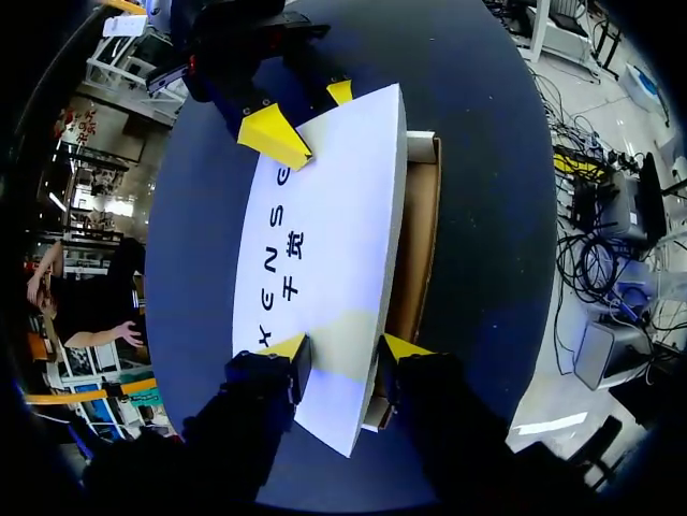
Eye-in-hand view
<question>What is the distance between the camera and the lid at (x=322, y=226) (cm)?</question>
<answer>The depth is 11.5 cm.</answer>
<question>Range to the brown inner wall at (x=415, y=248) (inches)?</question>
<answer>5.9 in.</answer>
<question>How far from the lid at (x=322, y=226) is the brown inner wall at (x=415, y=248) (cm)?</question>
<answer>Around 7.0 cm.</answer>
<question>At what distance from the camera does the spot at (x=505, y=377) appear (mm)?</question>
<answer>It's about 119 mm away.</answer>
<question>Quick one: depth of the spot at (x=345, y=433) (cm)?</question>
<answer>Close to 9.5 cm.</answer>
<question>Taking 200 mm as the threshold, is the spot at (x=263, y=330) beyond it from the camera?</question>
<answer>no</answer>
